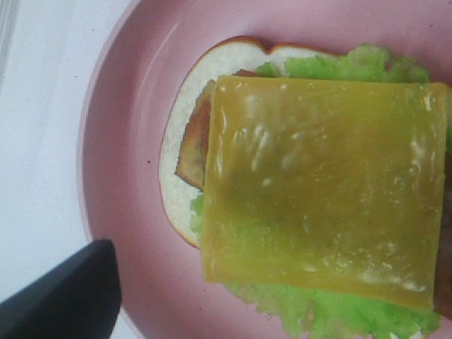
(1) Please work out how wide the cheese at (325, 177) is.
Solution: 0.087 metres
(2) Looking at this photo, what's the depth of the cheese at (325, 177)?
Solution: 0.160 metres
